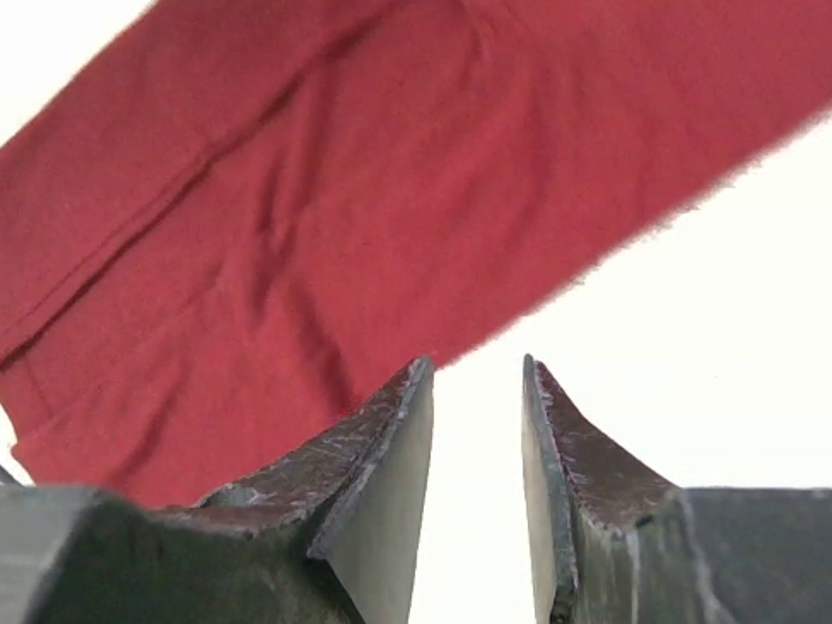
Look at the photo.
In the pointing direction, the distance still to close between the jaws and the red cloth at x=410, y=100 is 20.4 centimetres.
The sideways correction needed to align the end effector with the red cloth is 4.0 centimetres to the left.
